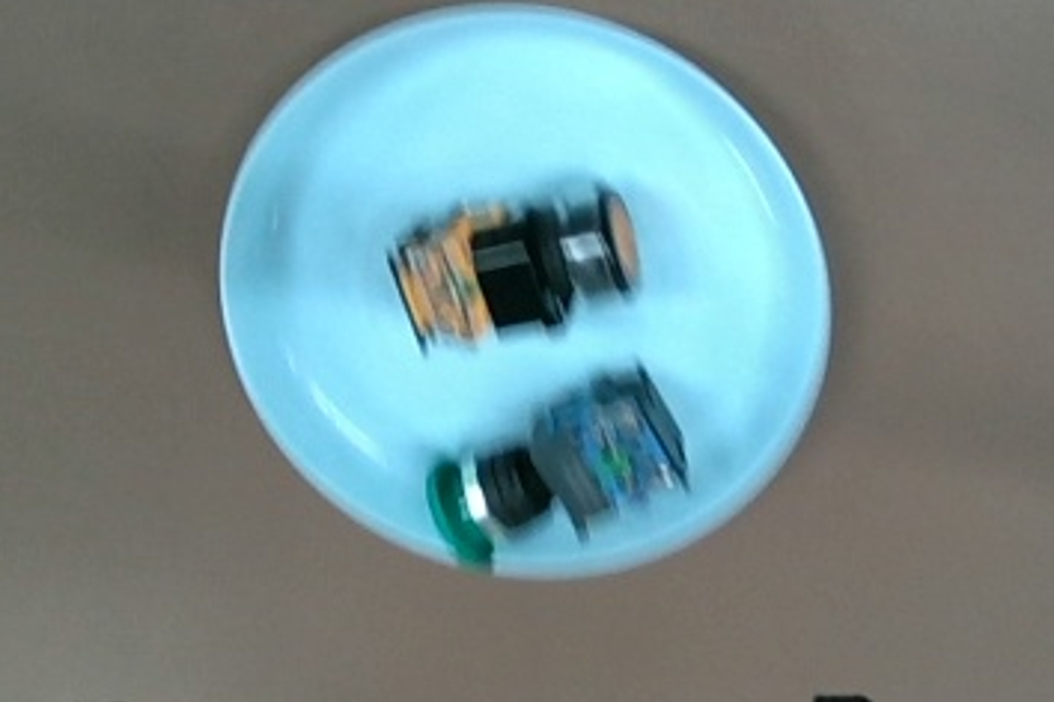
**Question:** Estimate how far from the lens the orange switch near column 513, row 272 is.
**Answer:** ~332mm

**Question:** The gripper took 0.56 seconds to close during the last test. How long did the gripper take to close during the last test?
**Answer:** It took 0.56 seconds to close.

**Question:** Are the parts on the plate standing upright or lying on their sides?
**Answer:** Lying on their sides

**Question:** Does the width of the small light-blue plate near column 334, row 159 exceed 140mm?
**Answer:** Yes

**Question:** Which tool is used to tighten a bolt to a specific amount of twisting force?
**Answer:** A torque wrench is used to tighten a bolt to a set twisting force.

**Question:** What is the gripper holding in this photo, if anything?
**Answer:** Nothing that can be seen

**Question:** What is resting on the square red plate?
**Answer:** The plate is round and light blue, with two switch-like parts on it

